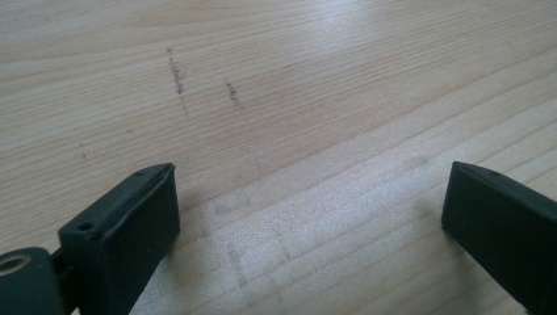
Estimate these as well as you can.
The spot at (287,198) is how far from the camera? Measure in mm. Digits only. 101
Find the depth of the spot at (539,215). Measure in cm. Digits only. 5.8
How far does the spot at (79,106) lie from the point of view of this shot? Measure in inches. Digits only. 4.7
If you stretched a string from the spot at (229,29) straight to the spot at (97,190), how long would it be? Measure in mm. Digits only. 94
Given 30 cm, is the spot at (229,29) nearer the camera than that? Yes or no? yes
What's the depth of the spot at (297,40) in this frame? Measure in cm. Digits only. 13.7
